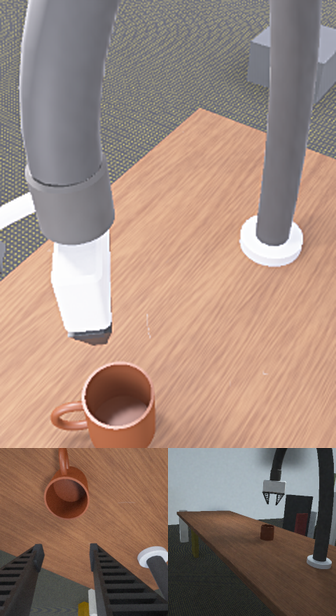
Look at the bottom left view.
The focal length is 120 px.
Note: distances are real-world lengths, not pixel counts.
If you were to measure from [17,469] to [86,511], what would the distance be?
171mm

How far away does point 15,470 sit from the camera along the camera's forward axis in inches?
9.19

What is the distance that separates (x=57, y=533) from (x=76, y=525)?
0.06m

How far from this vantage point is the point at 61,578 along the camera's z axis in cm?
218.1

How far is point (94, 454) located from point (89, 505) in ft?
0.34

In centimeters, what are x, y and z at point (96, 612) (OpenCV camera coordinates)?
(21.1, 142.8, 211.7)

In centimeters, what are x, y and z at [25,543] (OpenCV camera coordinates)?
(-18.2, 3.4, 36.1)

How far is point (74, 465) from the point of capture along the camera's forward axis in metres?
0.23

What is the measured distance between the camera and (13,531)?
0.33 metres

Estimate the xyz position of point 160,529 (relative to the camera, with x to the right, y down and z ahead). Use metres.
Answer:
(0.211, -0.008, 0.337)

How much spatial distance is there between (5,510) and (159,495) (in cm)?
36.6

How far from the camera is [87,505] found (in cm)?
20.4

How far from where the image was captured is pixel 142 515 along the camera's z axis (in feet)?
1.01

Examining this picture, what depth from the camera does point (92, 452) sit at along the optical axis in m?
0.22

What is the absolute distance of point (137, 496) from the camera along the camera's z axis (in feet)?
0.90

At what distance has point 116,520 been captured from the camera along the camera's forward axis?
1.033ft

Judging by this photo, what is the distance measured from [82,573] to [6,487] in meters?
0.38
